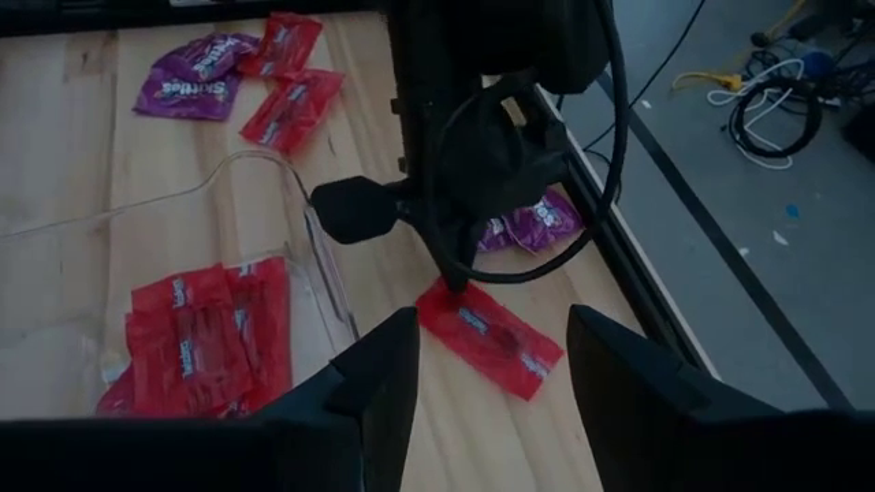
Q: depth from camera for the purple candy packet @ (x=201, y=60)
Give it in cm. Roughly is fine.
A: 43 centimetres.
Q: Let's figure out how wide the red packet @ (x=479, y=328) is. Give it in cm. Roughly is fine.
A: 5 centimetres.
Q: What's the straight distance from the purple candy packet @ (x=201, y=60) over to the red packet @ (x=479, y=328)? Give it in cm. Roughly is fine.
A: 37 centimetres.
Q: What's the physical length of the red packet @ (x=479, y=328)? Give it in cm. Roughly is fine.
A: 11 centimetres.
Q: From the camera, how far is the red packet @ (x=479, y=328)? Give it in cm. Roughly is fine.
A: 34 centimetres.
